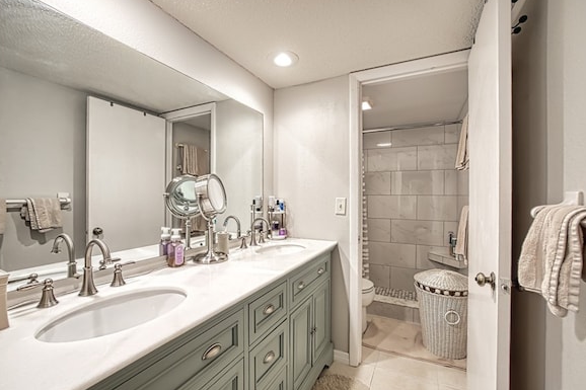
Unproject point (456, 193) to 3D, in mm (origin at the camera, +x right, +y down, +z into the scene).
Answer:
(1851, -8, 2779)

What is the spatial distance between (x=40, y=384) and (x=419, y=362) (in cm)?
216

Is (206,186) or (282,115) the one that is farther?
(282,115)

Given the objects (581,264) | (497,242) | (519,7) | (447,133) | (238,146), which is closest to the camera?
(581,264)

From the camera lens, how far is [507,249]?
2.78ft

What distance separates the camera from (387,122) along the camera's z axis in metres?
2.98

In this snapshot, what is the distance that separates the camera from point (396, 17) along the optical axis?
4.27ft

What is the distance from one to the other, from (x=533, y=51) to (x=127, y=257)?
1880 millimetres

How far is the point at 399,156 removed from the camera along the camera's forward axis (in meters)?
3.07

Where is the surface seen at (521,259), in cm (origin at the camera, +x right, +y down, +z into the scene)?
(63, 18, 67)

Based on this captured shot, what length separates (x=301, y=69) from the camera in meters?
1.82

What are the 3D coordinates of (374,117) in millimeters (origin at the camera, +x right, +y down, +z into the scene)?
(925, -875, 2833)

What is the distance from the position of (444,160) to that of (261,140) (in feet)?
7.02

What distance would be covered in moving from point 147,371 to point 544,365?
1.23m

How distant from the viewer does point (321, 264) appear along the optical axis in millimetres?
1671

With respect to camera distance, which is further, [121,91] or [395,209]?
[395,209]

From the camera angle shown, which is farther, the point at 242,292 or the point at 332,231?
the point at 332,231

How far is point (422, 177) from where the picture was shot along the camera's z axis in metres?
2.95

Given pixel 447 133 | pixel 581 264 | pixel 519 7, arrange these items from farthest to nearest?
pixel 447 133 → pixel 519 7 → pixel 581 264

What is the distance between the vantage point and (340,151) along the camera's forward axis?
188 cm

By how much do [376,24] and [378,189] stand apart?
2.13 m

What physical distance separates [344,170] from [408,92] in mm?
984

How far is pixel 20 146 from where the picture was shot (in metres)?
0.87
